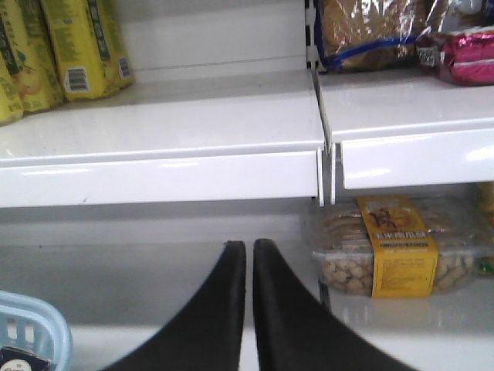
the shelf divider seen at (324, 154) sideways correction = Right 0.05 meters.
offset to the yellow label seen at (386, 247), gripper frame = Right 0.18 meters / down 0.18 meters / forward 0.30 meters.
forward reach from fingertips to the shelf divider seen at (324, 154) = 0.13 meters.
